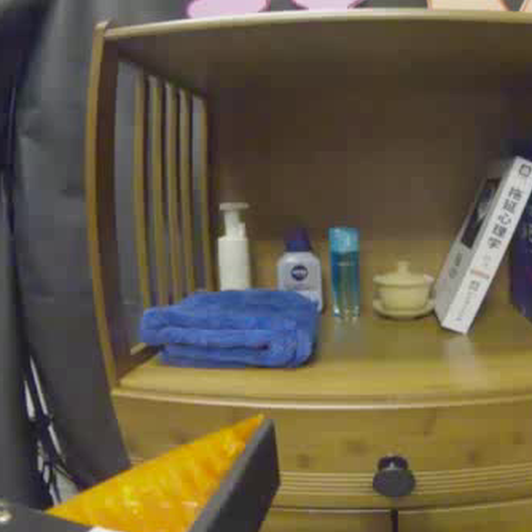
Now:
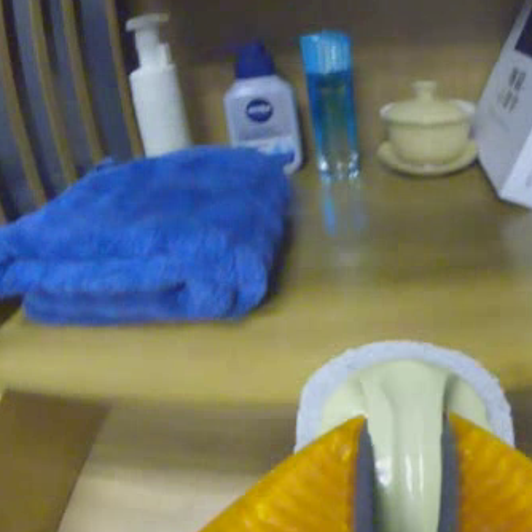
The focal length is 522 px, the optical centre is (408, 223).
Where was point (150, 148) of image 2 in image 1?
[227, 288]
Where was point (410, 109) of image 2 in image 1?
[392, 277]
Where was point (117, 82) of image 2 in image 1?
[205, 241]
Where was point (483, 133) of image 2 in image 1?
[438, 294]
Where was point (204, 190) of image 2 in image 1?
[275, 306]
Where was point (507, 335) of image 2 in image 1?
[432, 380]
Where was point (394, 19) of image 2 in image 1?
[386, 218]
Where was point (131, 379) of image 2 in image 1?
[233, 389]
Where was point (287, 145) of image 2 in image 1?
[315, 296]
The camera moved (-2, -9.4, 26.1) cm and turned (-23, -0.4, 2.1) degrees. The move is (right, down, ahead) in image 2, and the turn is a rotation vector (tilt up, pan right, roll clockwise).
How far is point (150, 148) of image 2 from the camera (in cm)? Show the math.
In image 1: (227, 288)
Lens distortion: too large to triangulate
Depth ≈ 42.0 cm
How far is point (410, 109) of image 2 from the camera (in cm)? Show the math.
In image 1: (392, 277)
Lens distortion: too large to triangulate
Depth ≈ 41.2 cm
